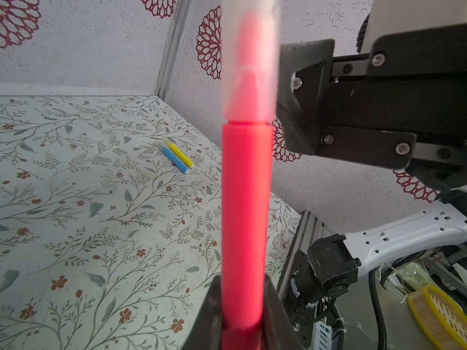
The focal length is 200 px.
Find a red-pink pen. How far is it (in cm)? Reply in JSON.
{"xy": [250, 38], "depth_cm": 4.9}
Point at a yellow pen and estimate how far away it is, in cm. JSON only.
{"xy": [167, 141], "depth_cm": 59.7}
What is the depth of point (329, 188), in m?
0.66
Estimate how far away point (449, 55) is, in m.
0.09
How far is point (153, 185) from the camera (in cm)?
45.7
